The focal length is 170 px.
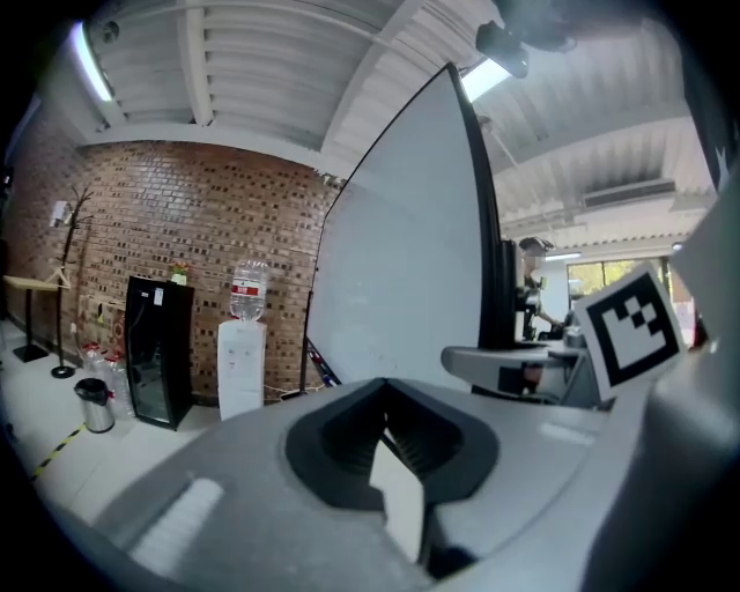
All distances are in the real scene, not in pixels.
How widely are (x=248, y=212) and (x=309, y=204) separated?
0.490 metres

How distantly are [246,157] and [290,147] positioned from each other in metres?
0.397

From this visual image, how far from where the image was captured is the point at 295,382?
1242mm

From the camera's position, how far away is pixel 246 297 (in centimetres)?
90.9

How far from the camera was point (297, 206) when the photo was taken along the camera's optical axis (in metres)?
1.271

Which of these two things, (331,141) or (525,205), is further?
(525,205)

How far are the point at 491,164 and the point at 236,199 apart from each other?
7.597 feet

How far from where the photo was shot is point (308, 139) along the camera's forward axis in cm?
127.9

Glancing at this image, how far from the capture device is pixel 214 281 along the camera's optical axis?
0.975m

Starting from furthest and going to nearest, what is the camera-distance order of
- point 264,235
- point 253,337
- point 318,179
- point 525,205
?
point 525,205, point 318,179, point 264,235, point 253,337

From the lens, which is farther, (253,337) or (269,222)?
(269,222)

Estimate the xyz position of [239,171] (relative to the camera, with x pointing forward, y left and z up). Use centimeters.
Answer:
(101.7, 106.4, 96.7)

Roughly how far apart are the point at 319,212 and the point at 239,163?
0.805m

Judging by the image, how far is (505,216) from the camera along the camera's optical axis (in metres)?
2.120

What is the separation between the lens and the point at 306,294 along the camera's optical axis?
1319mm

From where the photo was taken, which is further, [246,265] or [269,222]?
[269,222]

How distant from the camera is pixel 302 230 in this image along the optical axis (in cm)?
129.8

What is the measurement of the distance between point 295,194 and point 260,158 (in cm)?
45.8

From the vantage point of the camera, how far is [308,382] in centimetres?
129.8

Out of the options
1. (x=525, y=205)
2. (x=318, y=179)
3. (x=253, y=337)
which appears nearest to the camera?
(x=253, y=337)

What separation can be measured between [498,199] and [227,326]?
2986 millimetres

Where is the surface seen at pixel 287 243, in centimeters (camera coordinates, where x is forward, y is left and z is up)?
(124.1, 66.7, 38.5)

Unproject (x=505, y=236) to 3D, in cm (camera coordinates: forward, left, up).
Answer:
(235.6, -212.0, 91.6)
